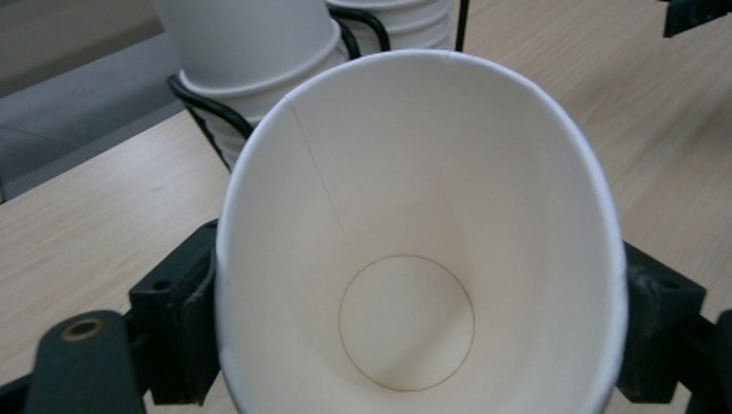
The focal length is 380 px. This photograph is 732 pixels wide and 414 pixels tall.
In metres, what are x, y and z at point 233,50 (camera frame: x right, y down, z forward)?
(-0.058, -0.069, 0.164)

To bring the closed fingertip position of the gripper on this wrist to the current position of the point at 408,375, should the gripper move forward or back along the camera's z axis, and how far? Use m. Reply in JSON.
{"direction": "forward", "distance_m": 0.024}

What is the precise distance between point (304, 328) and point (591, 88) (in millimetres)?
383

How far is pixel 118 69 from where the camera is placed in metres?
1.88

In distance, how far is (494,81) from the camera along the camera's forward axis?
0.08 metres

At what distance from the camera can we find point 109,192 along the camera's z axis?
336mm

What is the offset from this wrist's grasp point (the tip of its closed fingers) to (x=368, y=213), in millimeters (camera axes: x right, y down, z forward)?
(-9, -6, 10)

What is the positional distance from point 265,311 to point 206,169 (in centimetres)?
29.4

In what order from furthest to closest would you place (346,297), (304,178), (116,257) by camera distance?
(116,257) → (346,297) → (304,178)

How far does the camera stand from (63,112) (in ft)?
5.52

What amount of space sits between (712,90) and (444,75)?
1.320 feet

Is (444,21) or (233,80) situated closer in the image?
(233,80)

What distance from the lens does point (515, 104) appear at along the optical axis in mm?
79

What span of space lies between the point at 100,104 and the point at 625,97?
6.650 feet

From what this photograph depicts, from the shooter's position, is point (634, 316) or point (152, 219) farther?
point (152, 219)

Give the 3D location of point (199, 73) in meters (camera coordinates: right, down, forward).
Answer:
(-0.079, -0.063, 0.176)

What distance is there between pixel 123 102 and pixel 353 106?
199.5cm

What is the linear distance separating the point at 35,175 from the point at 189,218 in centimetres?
154.8

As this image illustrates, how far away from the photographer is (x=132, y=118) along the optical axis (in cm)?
158.3

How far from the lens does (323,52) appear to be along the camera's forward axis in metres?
0.18

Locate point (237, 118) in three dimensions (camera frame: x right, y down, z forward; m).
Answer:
(-0.059, -0.041, 0.171)

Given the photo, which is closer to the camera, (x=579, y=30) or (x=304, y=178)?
(x=304, y=178)

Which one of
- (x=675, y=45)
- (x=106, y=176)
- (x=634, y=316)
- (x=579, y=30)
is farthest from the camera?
(x=579, y=30)

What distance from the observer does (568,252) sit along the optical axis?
0.08 m

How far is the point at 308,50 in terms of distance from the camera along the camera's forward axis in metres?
0.17

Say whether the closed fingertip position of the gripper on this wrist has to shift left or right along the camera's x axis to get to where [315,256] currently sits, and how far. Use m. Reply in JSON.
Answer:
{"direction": "left", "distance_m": 0.025}

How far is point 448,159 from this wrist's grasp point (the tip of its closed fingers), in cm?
2.8
